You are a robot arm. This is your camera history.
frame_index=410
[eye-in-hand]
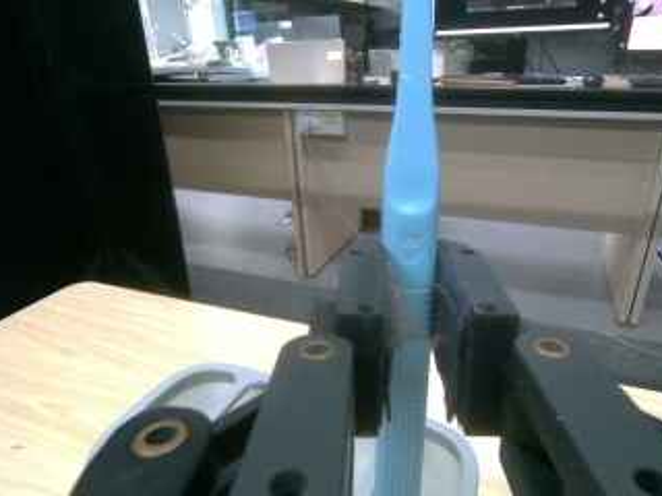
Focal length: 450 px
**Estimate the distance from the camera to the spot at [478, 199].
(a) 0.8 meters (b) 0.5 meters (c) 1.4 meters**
(c)

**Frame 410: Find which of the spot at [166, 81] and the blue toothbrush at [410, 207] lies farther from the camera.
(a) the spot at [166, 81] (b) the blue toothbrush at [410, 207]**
(a)

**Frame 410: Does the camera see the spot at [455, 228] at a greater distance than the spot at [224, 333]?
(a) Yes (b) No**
(a)

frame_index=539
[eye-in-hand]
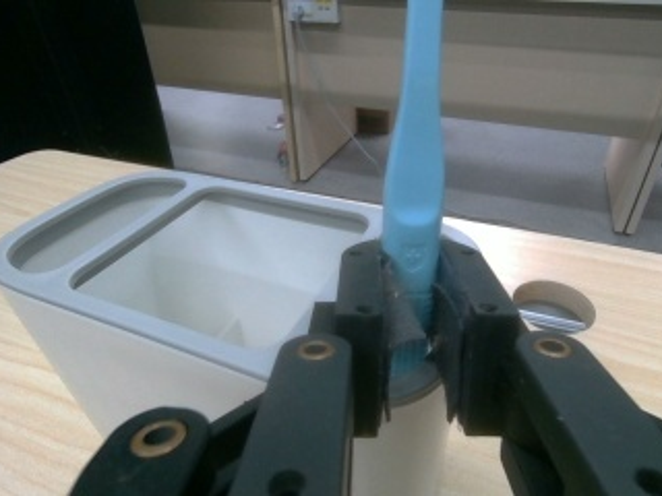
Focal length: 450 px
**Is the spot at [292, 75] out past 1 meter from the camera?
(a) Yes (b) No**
(a)

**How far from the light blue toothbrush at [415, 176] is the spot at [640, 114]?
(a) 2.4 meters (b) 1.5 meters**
(b)

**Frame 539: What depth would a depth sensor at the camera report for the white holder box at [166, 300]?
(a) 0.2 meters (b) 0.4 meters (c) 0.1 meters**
(a)

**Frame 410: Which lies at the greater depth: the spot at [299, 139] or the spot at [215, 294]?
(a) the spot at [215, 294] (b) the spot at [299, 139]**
(a)

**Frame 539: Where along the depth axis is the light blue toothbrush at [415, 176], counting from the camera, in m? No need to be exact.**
0.1 meters.

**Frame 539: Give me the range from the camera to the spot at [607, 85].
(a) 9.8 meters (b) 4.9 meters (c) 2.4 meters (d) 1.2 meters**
(d)

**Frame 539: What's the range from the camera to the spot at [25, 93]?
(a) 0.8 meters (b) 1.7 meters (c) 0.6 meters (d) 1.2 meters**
(d)

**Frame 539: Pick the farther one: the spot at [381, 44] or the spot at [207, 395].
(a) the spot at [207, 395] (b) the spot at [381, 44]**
(b)

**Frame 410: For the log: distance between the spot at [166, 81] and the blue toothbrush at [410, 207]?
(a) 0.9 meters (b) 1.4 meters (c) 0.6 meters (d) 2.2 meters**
(b)

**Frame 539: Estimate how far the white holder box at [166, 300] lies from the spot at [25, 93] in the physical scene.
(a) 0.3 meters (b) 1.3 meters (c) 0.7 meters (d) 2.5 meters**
(b)

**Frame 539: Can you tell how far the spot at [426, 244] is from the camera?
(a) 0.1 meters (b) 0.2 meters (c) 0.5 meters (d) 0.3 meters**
(a)

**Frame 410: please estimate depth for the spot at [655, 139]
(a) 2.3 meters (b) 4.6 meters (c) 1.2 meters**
(c)

